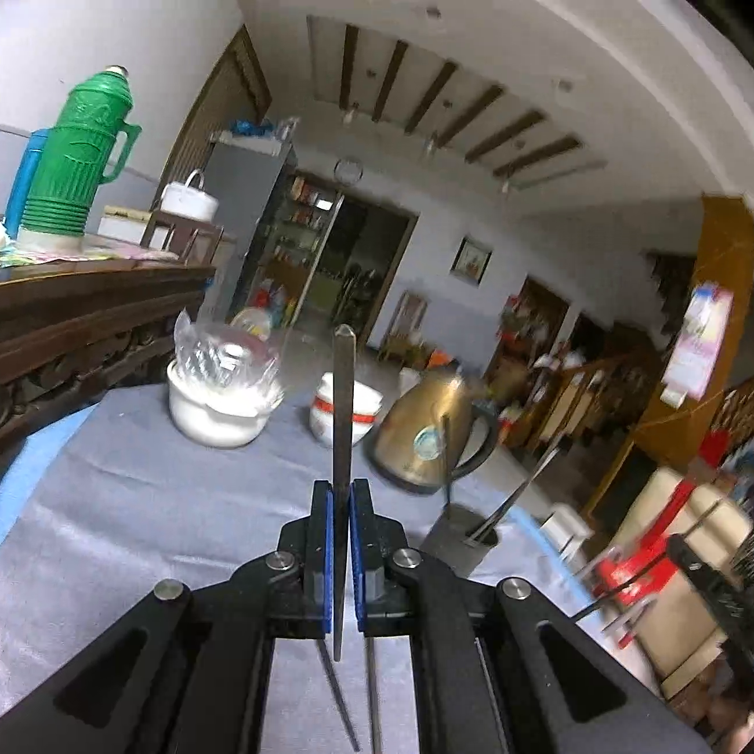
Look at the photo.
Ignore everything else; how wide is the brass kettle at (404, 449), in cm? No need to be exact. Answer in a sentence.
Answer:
The span of the brass kettle at (404, 449) from edge to edge is 21 centimeters.
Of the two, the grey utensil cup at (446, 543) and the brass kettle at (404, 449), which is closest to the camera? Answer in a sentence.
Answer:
Of the grey utensil cup at (446, 543) and the brass kettle at (404, 449), the lower depth value goes to the grey utensil cup.
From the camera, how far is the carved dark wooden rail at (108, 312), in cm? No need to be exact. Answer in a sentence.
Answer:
The carved dark wooden rail at (108, 312) lies at roughly 46 centimeters from the camera.
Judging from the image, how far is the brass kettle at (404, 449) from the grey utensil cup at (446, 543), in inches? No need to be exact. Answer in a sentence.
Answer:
The real-world distance between the brass kettle at (404, 449) and the grey utensil cup at (446, 543) is approximately 9 inches.
